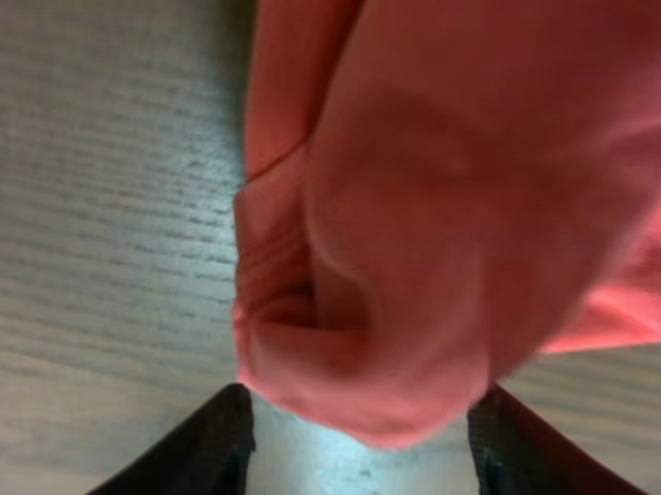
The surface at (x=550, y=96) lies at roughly 7.6cm from the camera.
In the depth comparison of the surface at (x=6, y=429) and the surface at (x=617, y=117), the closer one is the surface at (x=617, y=117).
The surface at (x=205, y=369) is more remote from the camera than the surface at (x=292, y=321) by 4.6cm.
